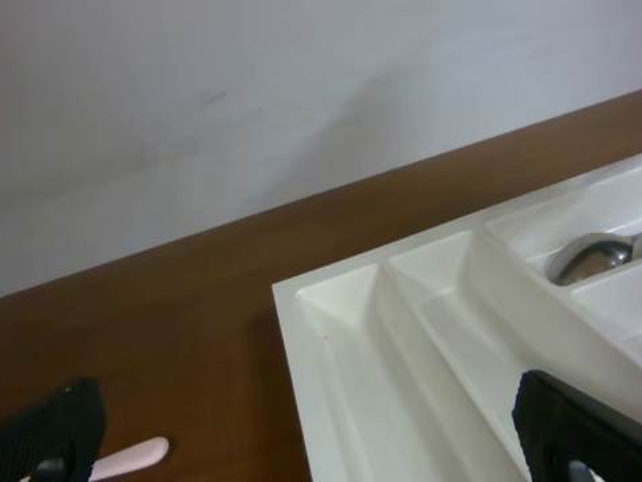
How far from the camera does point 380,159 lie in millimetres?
612

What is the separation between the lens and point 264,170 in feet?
1.946

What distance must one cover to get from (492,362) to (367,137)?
0.371 metres

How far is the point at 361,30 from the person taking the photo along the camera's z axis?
536 millimetres

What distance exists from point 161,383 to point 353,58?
0.435m

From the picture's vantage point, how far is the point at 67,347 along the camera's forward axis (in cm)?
45.7

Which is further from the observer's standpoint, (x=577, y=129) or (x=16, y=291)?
(x=16, y=291)

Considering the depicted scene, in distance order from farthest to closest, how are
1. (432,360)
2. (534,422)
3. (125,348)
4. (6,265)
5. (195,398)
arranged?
1. (6,265)
2. (125,348)
3. (195,398)
4. (432,360)
5. (534,422)

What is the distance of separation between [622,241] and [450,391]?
0.195 m

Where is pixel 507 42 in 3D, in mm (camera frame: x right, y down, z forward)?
(244, -260, 570)

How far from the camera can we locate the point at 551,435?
8.3cm

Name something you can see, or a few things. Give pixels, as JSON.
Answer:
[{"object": "container", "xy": [419, 334]}]

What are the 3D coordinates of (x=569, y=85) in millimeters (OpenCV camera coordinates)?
(345, -217, 606)

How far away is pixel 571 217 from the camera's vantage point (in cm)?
37.2

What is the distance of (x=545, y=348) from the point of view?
29.5 centimetres

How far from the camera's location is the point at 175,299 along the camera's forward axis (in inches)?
19.00

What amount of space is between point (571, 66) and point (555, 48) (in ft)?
0.120

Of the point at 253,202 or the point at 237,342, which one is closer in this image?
the point at 237,342
